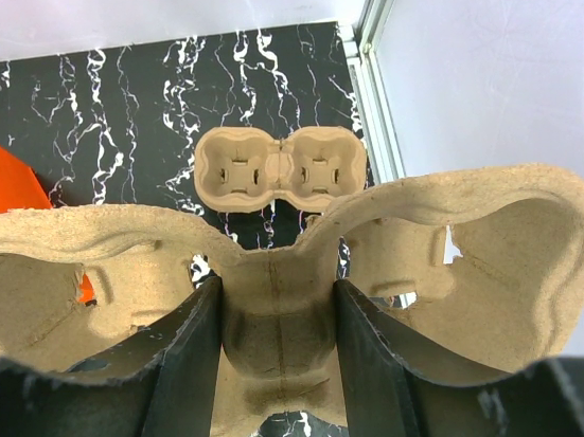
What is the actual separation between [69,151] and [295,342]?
1.882 feet

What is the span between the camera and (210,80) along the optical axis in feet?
2.052

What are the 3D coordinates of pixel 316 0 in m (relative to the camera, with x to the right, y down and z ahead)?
(0.036, -0.322, 0.619)

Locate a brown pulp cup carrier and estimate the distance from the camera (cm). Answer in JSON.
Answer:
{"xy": [470, 247], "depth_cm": 16.7}

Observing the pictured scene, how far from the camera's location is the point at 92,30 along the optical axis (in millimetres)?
592

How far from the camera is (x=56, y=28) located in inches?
22.66

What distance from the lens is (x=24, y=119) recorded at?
59.5 centimetres

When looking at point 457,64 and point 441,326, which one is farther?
point 457,64

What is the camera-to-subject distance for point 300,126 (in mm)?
614

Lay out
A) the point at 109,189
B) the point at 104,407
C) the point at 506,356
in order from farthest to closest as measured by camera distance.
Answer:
the point at 109,189, the point at 506,356, the point at 104,407

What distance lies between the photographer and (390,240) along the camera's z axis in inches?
6.17

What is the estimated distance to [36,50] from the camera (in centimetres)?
61.0

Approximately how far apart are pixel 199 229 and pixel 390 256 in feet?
0.266

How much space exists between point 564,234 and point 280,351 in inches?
3.83

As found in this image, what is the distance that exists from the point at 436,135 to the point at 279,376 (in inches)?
18.06

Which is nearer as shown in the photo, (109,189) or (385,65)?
(109,189)

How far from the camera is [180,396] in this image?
82 mm

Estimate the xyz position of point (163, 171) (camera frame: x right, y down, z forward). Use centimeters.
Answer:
(-18.2, -6.6, 58.6)
